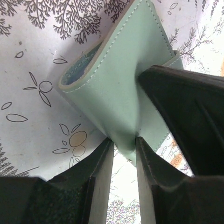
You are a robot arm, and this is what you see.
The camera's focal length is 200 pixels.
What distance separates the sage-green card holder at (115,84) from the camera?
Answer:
About 4.5 inches
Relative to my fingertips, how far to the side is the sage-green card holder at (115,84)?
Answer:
0.2 inches left
